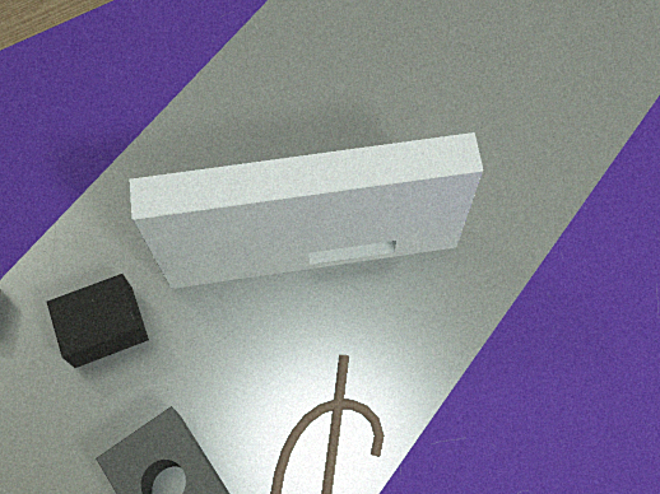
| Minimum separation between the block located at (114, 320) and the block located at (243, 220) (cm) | 2.0 |
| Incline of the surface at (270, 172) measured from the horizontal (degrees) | 0 |
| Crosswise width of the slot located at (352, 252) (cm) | 2.0 |
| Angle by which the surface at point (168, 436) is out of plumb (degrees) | 90 |
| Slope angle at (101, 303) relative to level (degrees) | 0 |
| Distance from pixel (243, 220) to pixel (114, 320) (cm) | 10.2 |
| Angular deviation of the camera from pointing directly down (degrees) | 19 |
